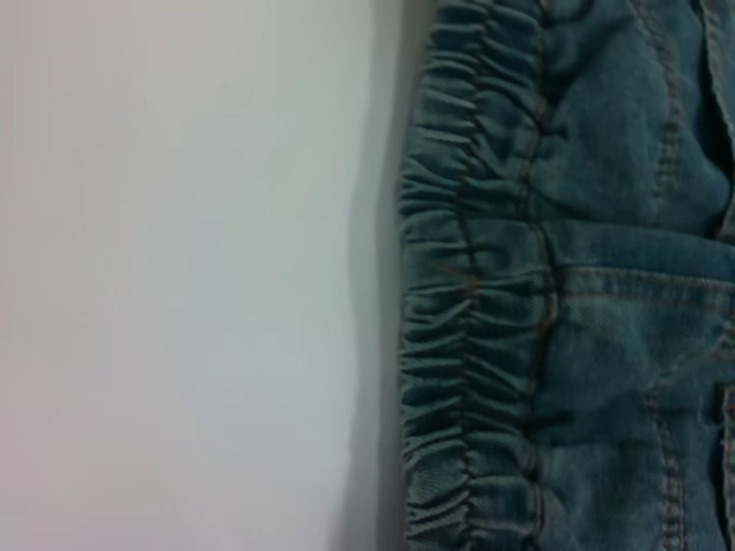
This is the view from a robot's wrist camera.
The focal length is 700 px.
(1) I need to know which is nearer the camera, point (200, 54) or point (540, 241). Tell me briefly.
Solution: Point (200, 54), by the look of it.
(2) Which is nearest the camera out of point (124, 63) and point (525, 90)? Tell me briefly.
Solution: Point (124, 63) sits closer.
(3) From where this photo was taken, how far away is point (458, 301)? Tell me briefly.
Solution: 20.4 centimetres.
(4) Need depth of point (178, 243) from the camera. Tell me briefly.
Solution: Roughly 17.3 centimetres from the viewpoint.
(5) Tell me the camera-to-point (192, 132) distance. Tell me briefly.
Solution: Close to 17.8 centimetres.
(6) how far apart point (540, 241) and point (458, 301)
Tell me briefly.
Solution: Around 3.3 centimetres.
